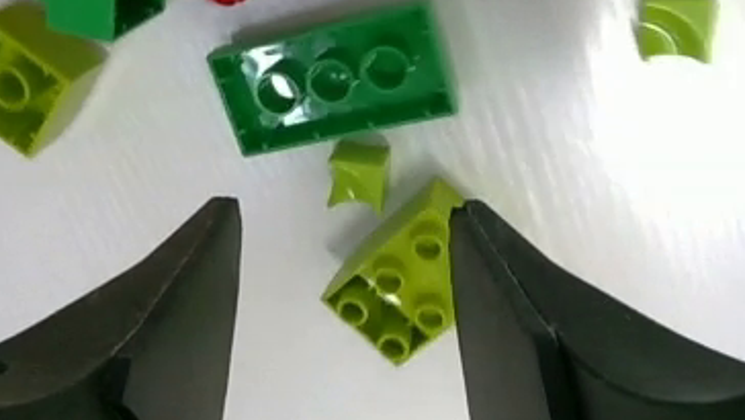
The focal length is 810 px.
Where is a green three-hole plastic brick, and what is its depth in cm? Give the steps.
Pixel: (369, 72)
Opposite edges: (226, 108), (444, 54)
Size in the image = √((444 − 226)² + (108 − 54)²) = 225 px
True size ≈ 6.3 cm
Distance from the camera = focal length × true size / size in the image = 810 × 6.3 / 225 = 22.7 cm
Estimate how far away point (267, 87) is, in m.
0.224
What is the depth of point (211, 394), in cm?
11.9
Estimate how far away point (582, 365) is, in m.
0.073
